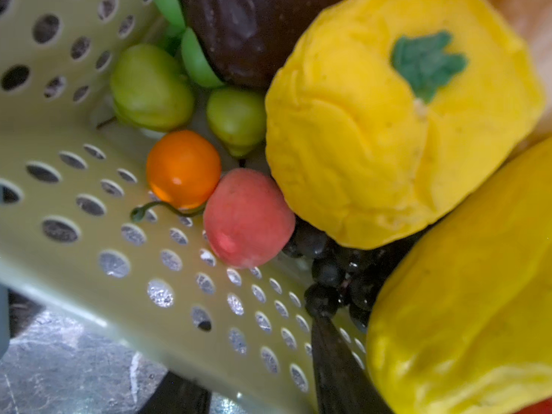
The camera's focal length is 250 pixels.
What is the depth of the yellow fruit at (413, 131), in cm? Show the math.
Actual size ≈ 5.6 cm
Edge pixels: (313, 22), (469, 192)
Apparent size = √((469 - 313)² + (192 - 22)²) = 231 px
Distance = focal length · actual size / apparent size = 250 · 5.6 / 231 = 6.1 cm
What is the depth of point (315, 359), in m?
0.09
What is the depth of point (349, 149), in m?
0.06
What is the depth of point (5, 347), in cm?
13.1
